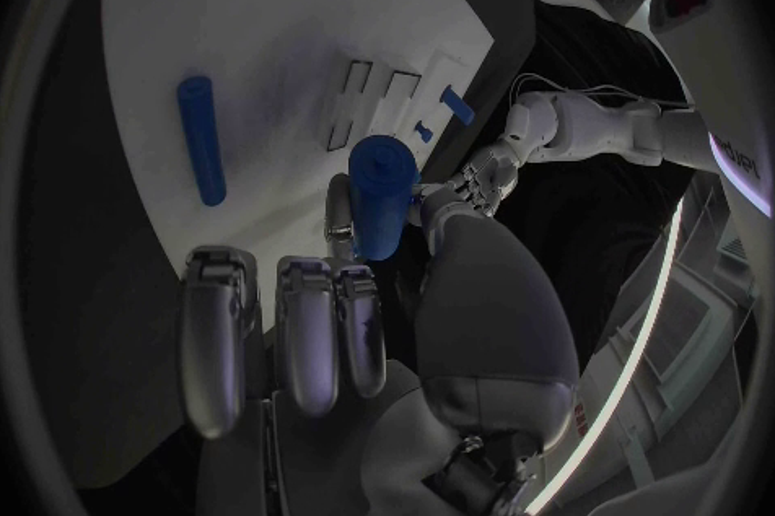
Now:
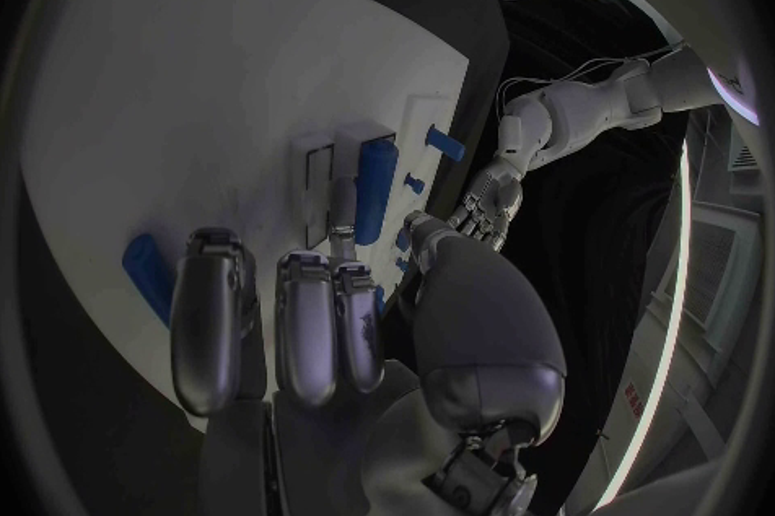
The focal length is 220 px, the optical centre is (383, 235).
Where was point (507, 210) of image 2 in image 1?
[501, 189]
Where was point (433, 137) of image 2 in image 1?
[449, 97]
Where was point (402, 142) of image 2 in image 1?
[422, 90]
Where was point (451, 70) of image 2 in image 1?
[476, 43]
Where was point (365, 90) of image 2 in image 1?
[404, 29]
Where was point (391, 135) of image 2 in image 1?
[417, 76]
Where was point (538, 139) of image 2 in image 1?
[542, 135]
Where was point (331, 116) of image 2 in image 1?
[373, 40]
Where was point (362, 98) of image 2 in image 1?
[400, 35]
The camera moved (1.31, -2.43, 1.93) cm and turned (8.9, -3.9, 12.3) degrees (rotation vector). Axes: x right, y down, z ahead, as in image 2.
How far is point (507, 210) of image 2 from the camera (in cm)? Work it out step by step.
Same point in image 1: (501, 189)
Lens distortion: too large to triangulate
Depth by eye ≈ 30.3 cm
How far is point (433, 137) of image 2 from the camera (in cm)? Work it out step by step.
Same point in image 1: (449, 97)
Lens distortion: too large to triangulate
Depth by eye ≈ 22.9 cm
